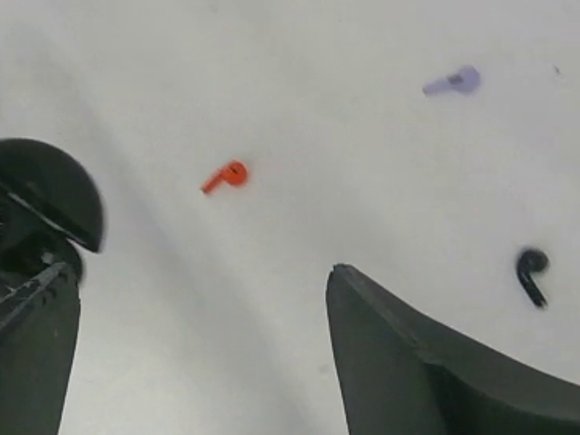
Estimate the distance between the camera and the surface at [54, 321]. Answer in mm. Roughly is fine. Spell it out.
one hundred nineteen millimetres
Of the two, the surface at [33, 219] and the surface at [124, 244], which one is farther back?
the surface at [124, 244]
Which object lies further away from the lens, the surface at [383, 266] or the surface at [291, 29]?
the surface at [291, 29]
